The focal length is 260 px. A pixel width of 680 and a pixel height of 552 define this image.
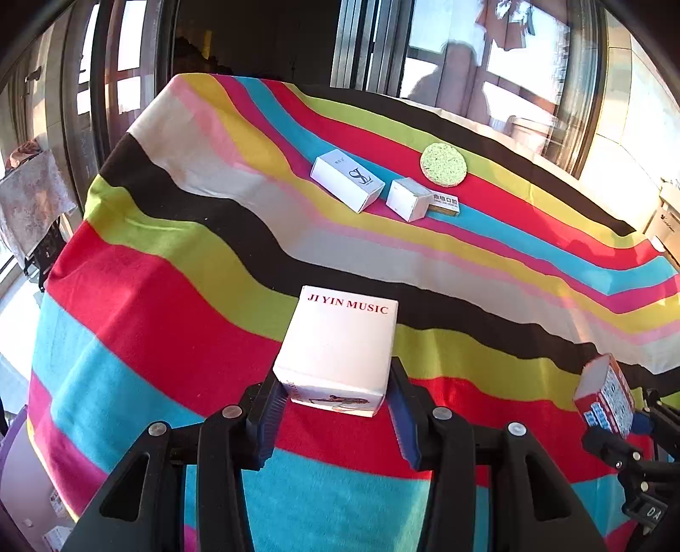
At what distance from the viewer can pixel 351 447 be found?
122mm

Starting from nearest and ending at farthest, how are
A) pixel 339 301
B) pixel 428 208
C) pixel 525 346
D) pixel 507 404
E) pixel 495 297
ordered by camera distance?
pixel 339 301, pixel 507 404, pixel 525 346, pixel 495 297, pixel 428 208

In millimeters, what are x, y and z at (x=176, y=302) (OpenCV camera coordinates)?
(-96, 5, 137)

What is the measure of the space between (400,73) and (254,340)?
575 millimetres

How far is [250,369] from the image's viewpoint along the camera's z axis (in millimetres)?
149

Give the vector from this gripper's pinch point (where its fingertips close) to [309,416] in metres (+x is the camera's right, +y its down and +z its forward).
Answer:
(-0.014, 0.033, 0.002)

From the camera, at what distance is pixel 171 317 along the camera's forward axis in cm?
13.2

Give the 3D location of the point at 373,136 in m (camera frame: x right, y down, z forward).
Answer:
(0.061, -0.257, 0.371)

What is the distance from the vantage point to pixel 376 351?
0.090 meters

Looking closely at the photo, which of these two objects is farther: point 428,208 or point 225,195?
point 428,208

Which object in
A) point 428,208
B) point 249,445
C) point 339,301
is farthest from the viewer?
point 428,208

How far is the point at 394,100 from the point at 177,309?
45.4 centimetres

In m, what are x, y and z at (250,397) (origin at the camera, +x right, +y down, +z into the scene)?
(-0.030, 0.037, 0.086)

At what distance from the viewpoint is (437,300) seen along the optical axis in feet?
0.685

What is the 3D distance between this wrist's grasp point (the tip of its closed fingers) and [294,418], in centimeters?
4.0

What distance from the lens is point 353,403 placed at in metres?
0.095

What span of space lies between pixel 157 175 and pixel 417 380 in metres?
0.265

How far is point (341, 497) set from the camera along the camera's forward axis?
101 millimetres

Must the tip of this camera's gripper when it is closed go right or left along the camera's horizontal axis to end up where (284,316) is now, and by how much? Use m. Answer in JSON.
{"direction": "left", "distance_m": 0.036}

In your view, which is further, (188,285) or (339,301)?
(188,285)

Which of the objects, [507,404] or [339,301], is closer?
[339,301]

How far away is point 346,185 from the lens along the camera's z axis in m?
0.295

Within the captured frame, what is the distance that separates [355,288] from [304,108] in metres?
0.337

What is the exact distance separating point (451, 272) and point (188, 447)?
0.831ft

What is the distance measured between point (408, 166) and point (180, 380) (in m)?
0.405

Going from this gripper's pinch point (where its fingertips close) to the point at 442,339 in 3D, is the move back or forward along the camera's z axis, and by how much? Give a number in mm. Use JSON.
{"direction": "forward", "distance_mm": 45}

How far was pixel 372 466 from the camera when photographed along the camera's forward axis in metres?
0.115
